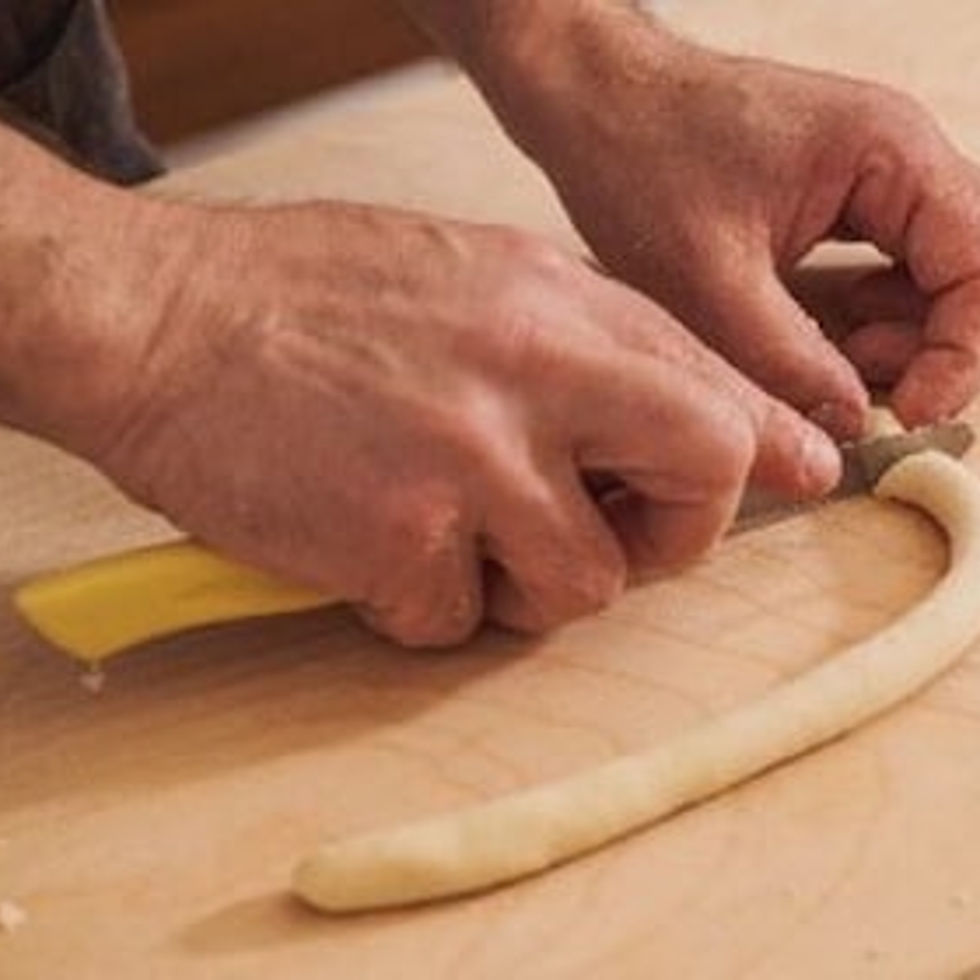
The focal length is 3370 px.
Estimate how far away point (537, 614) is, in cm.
70.3
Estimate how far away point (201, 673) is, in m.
0.71
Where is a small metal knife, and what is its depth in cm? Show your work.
Location: (246, 593)
Opposite edges: (29, 621), (967, 446)
Span in pixels = √((967 − 29)² + (621 − 446)²) = 954 px
Real span ≈ 19.5 cm
Depth = focal length × real span / span in pixels = 3370 × 19.5 / 954 = 68.9 cm
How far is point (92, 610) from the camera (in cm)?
68.7
